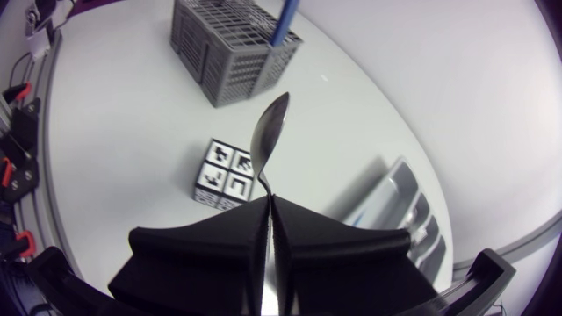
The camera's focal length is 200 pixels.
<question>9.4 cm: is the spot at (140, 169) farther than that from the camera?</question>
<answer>yep</answer>
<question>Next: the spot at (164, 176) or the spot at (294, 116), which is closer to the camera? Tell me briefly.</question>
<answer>That's the spot at (164, 176).</answer>
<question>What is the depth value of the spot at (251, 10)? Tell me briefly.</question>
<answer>Roughly 29.8 cm.</answer>
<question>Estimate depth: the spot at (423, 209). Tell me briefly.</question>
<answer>34.0 cm.</answer>
